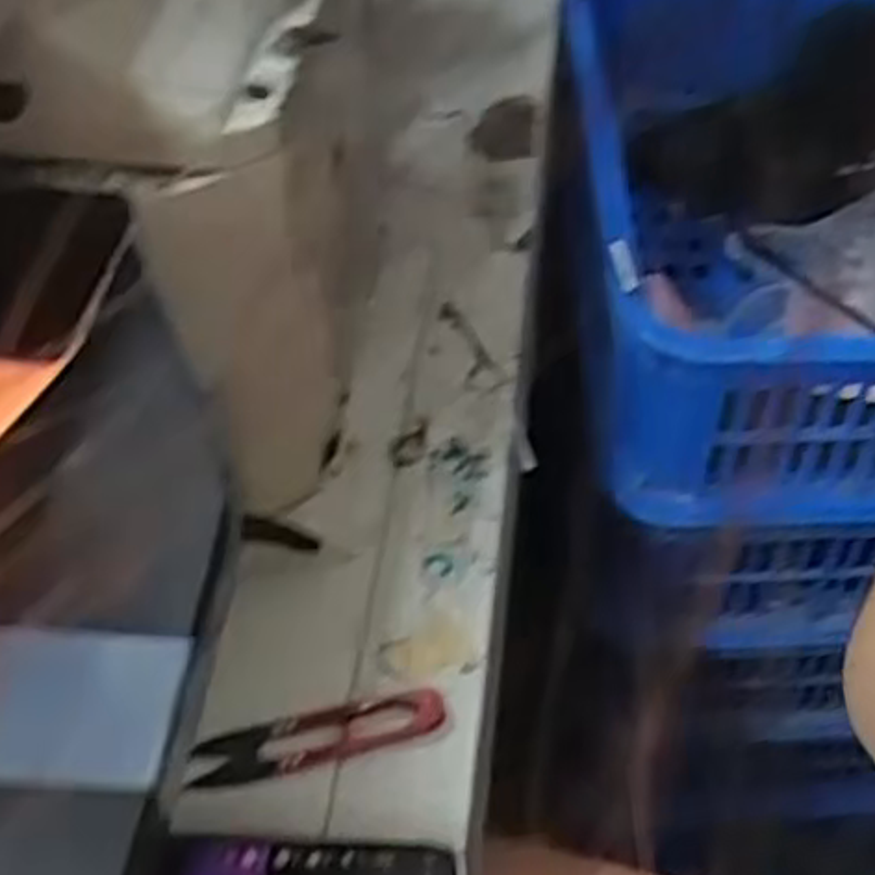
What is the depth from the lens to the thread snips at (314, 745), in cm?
49.4
